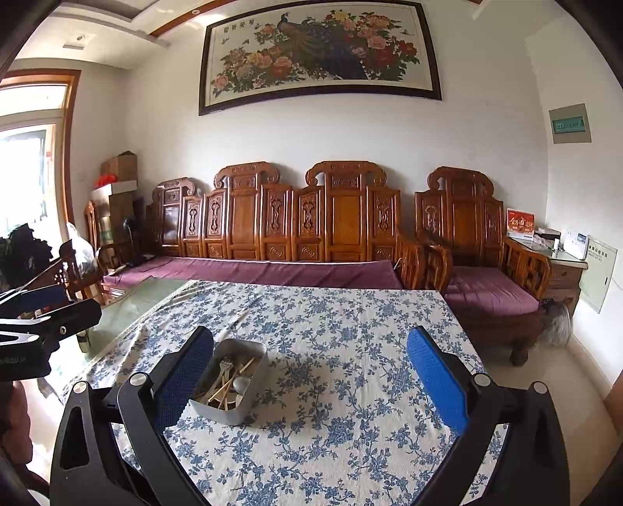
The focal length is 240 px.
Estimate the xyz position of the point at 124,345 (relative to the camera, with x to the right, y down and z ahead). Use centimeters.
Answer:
(-56.9, 25.4, 53.7)

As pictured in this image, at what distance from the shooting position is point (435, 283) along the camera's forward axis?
1.01 m

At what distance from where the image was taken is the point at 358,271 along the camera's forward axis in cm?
133.5

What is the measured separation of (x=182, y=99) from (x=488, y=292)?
8.445ft

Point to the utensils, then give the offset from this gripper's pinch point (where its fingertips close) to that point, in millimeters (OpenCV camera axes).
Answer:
(230, 380), offset (-169, 210, 313)

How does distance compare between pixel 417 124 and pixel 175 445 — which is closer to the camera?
pixel 175 445

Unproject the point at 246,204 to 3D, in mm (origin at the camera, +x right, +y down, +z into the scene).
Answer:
(-448, -409, 1612)

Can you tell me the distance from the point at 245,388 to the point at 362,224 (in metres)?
1.26

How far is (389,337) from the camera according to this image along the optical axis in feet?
2.01

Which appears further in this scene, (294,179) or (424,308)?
(294,179)

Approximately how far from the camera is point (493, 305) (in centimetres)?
84.9

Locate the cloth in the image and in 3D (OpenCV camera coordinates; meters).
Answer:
[331,331], at (0.060, 0.193, 0.656)

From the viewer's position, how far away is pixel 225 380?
45.2cm

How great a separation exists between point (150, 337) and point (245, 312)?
332 mm

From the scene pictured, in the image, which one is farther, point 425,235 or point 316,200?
point 316,200

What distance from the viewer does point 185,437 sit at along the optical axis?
314mm

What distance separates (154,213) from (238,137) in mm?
1009

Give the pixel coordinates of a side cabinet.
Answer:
(561, 269)

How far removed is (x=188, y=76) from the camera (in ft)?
4.62

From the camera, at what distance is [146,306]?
0.78 metres
